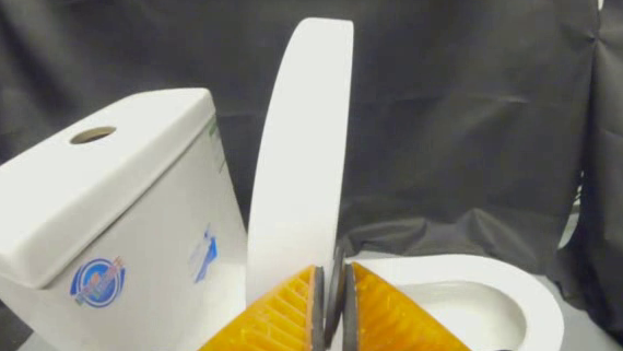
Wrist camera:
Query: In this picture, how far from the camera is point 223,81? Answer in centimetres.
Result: It's about 88.6 cm away.
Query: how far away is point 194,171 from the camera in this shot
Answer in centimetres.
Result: Looks like 38.7 cm.
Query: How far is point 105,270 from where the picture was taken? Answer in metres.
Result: Its depth is about 0.208 m.
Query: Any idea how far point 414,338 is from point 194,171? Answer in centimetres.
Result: About 34.2 cm.
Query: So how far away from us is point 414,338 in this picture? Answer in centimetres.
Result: Looks like 9.3 cm.
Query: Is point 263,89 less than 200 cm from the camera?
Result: Yes.
